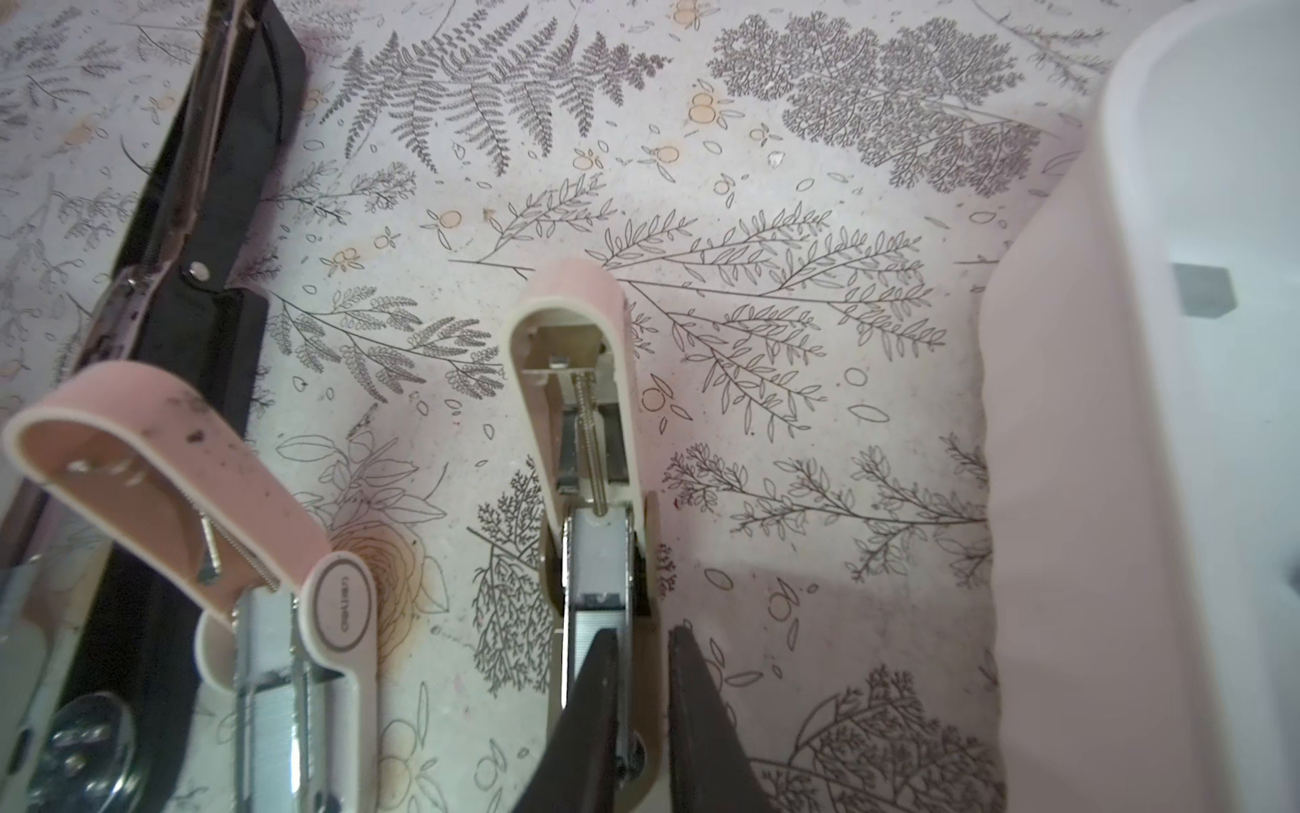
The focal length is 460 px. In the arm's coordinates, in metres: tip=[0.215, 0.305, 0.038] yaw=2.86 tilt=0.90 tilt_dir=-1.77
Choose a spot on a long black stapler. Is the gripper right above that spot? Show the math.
Long black stapler: pixel (204, 232)
Where the gripper would land: (642, 651)
Gap right in the picture ≈ -0.149 m
Gap up in the picture ≈ 0.120 m
Picture right, in the arm's axes = (cos(yaw), sin(yaw)) = (cos(2.86), sin(2.86)) = (-0.961, 0.278)
Picture up, in the arm's axes = (-sin(yaw), cos(yaw)) = (-0.278, -0.961)
Move = gap right × picture right + gap up × picture up = -0.149 × (-0.961, 0.278) + 0.120 × (-0.278, -0.961) = (0.110, -0.157) m
New position = tip + move = (0.215, 0.305) + (0.110, -0.157) = (0.325, 0.148) m
Length of the move = √(0.110² + (-0.157)²) = 0.192 m
Lined up (within 0.02 m)? 0.192 ≥ 0.02, so no
